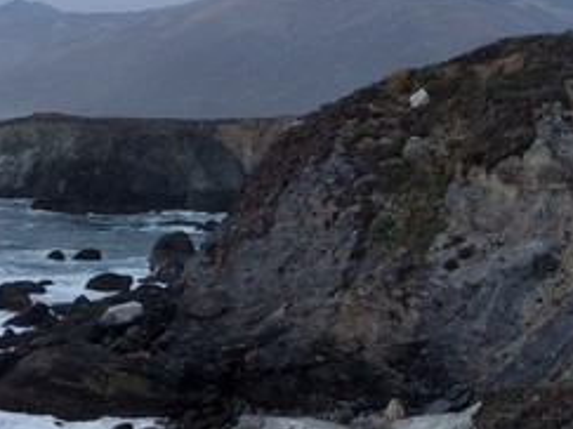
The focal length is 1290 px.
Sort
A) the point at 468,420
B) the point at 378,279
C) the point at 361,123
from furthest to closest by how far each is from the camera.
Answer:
the point at 361,123
the point at 378,279
the point at 468,420

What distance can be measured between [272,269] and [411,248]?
5.53 meters

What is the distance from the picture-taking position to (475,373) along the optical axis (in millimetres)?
33539

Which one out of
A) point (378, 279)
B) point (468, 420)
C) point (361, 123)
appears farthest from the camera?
point (361, 123)

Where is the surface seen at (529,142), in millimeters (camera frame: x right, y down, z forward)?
(7239, -2137, 38046)

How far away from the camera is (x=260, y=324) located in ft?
131

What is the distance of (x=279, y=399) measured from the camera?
115 ft

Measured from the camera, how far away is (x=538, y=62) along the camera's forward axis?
142 ft

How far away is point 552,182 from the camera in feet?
121

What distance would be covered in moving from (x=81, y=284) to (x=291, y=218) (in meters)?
15.7

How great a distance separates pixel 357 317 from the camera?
123 feet

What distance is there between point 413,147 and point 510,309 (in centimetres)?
921

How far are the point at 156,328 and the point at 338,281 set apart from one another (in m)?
6.54

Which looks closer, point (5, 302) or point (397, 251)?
point (397, 251)

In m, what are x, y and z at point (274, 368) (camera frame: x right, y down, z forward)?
(-0.22, 4.24, 36.51)

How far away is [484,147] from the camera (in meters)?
39.2

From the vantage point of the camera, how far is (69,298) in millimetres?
52510

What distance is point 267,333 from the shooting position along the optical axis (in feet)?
129

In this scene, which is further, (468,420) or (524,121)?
(524,121)

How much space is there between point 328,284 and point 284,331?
6.61ft

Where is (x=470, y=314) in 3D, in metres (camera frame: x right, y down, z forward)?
(5.05, 2.76, 35.31)

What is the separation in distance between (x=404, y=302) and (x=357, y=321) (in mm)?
1496
